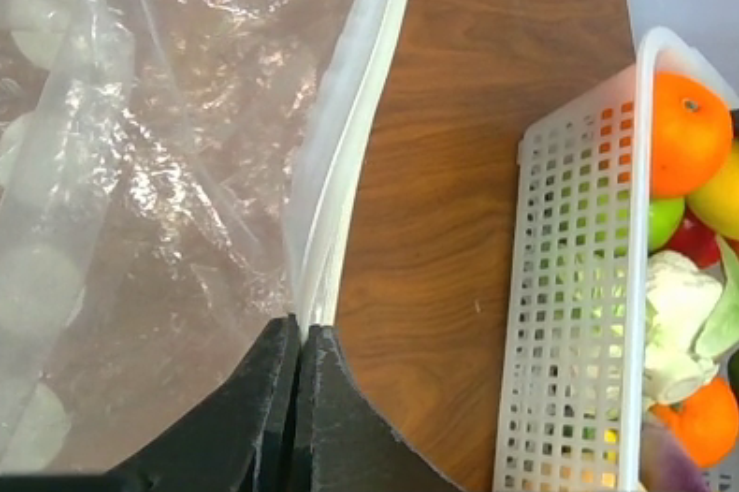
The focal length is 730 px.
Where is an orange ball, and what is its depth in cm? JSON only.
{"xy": [691, 118], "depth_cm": 39.5}
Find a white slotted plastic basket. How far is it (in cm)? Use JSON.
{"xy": [569, 418], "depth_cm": 37.2}
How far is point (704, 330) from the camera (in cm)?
42.1
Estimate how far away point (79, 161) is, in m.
0.289
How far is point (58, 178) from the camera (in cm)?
28.2
